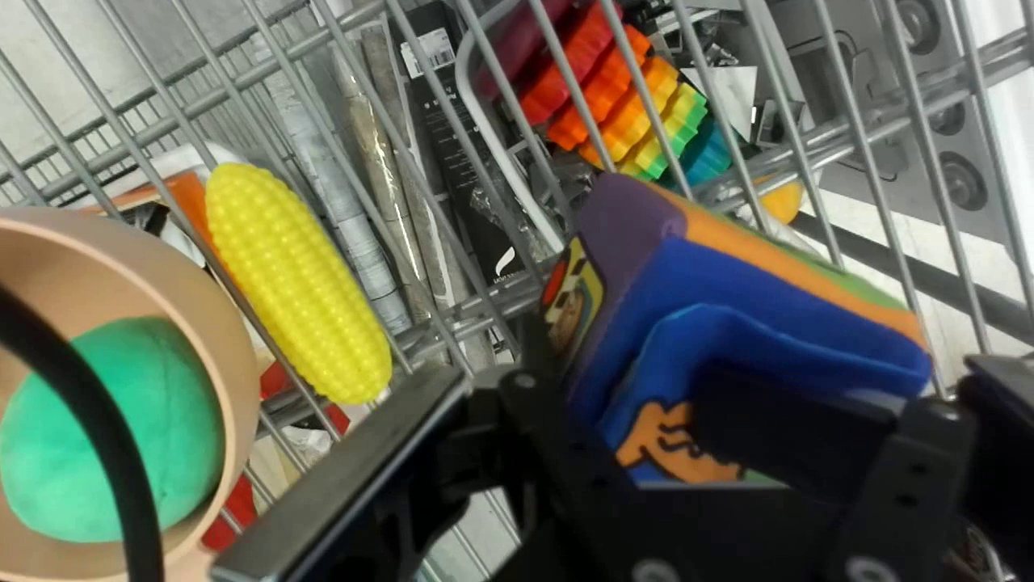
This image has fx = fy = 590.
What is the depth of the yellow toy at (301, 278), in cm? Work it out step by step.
Physical size ≈ 3.2 cm
Edges: (254, 311), (339, 253)
Apparent size = √((339 - 254)² + (311 - 253)²) = 103 px
Distance from the camera = focal length × physical size / apparent size = 590 × 3.2 / 103 = 18.3 cm
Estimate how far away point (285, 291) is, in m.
0.187
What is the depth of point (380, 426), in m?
0.107
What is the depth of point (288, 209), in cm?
18.8
